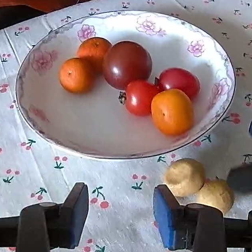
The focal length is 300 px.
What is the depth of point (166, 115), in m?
0.209
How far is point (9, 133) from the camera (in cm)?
24.6
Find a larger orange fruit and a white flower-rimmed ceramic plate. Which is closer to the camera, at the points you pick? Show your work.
Larger orange fruit: at (172, 112), depth ≈ 20.8 cm
White flower-rimmed ceramic plate: at (38, 100), depth ≈ 24.3 cm
Compare the depths: 20.8 < 24.3
Answer: larger orange fruit
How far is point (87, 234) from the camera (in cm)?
18.7
